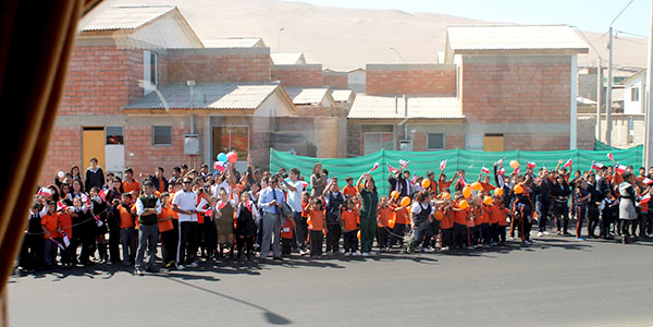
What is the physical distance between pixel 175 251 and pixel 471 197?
747 centimetres

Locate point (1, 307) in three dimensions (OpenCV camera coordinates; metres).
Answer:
(-0.64, 0.28, 1.25)

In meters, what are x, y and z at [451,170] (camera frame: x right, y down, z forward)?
(4.02, 0.23, 20.41)

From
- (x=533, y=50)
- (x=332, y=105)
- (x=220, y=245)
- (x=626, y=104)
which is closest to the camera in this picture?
(x=220, y=245)

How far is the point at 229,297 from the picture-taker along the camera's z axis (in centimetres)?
955

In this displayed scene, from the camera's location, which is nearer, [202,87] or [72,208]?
[72,208]

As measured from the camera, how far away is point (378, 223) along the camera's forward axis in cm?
1470

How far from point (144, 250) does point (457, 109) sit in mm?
18539

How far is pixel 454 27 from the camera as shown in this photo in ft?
106

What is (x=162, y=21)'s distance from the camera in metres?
26.0

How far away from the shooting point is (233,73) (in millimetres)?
27125

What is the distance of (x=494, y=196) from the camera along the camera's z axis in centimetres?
1532

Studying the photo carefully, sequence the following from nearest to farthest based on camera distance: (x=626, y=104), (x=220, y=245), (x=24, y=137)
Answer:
(x=24, y=137) → (x=220, y=245) → (x=626, y=104)

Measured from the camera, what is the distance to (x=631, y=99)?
2154 inches

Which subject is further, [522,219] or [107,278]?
[522,219]

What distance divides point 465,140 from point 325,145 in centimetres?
584

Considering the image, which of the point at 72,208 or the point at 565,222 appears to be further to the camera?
the point at 565,222

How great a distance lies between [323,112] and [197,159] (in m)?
8.68

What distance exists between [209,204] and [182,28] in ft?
56.3

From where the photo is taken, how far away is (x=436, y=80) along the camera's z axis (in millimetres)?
31734

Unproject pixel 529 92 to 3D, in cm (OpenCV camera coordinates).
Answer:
(838, -294, 2609)

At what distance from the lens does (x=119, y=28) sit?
22125 mm

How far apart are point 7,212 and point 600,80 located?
40.4 meters
